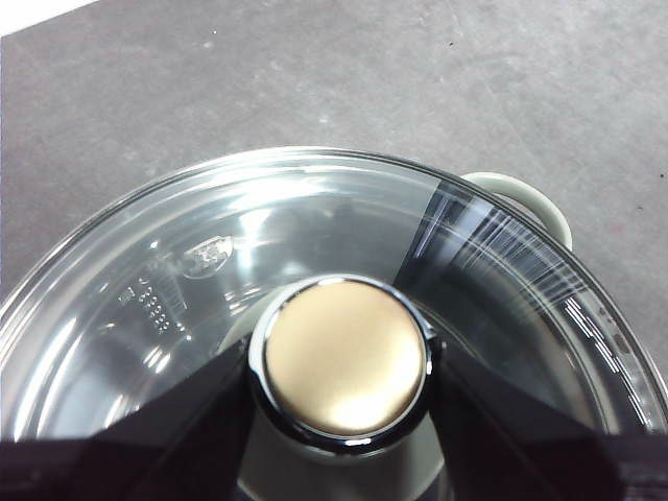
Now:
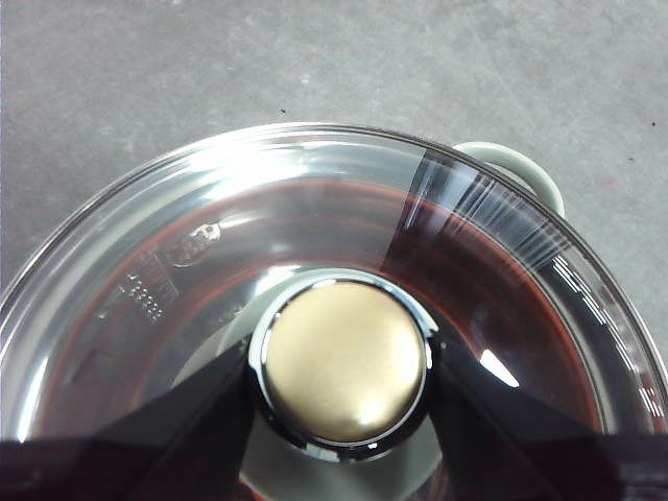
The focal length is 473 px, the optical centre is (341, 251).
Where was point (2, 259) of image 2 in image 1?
[18, 270]
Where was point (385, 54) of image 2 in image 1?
[401, 100]
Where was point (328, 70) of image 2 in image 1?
[345, 112]
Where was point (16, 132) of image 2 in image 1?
[45, 152]
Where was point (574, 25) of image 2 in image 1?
[583, 82]
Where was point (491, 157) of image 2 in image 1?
[500, 188]
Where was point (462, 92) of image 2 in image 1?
[474, 137]
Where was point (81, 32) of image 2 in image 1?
[117, 68]
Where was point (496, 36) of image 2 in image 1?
[507, 88]
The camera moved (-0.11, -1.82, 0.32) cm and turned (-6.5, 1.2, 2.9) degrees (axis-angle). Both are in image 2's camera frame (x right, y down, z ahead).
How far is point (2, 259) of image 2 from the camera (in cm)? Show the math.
Same point in image 1: (18, 270)
Lens distortion: small
With the camera's turn undone = (18, 270) rotated by (6.5, -1.2, -2.9) degrees = (3, 233)
Disparity in y = 233 - 259 = -26 px
Pixels from centre = 233 - 251 = -18 px
Depth = (focal length * move down - pixels from centre * move ahead) / disparity = (473 * (-1.82) - (-18) * 0.32) / (-26) = (-860.86 - (-5.76)) / (-26) = -855.1 / (-26) = 32.9 cm
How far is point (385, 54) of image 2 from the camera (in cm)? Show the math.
Same point in image 1: (401, 100)
Lens distortion: small
With the camera's turn undone = (401, 100) rotated by (6.5, -1.2, -2.9) degrees = (384, 36)
Disparity in y = 36 - 54 = -18 px
Pixels from centre = 36 - 251 = -215 px
Depth = (focal length * move down - pixels from centre * move ahead) / disparity = (473 * (-1.82) - (-215) * 0.32) / (-18) = (-860.86 - (-68.8)) / (-18) = -792.06 / (-18) = 44.0 cm
